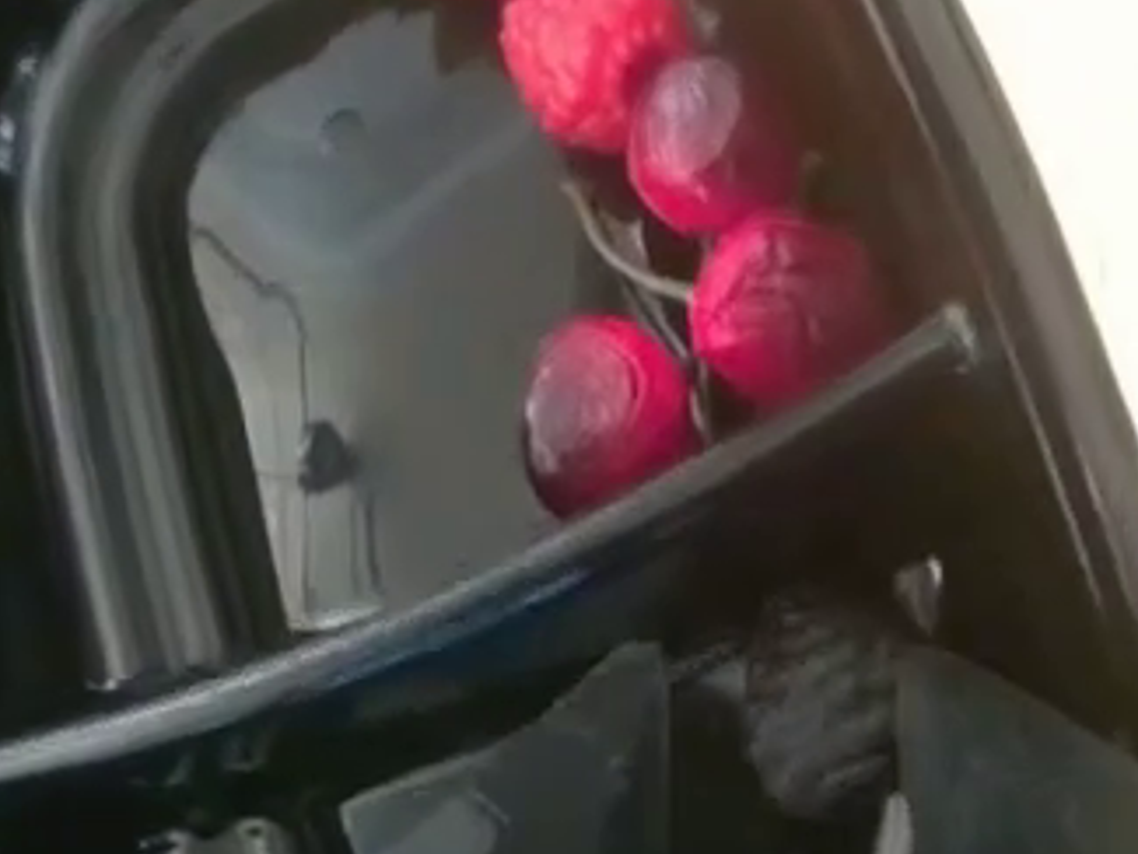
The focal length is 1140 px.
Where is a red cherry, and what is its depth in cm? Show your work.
Pixel: (611, 432)
Endpoints: (526, 441), (676, 366)
Size in pixels = √((676 - 526)² + (441 - 366)²) = 168 px
True size ≈ 2.1 cm
Distance from the camera = focal length × true size / size in pixels = 1140 × 2.1 / 168 = 14.2 cm
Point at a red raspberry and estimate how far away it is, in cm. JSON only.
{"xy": [597, 33], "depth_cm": 13.8}
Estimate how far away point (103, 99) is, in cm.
18.2
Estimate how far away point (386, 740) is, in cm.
13.6
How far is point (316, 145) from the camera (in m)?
0.18
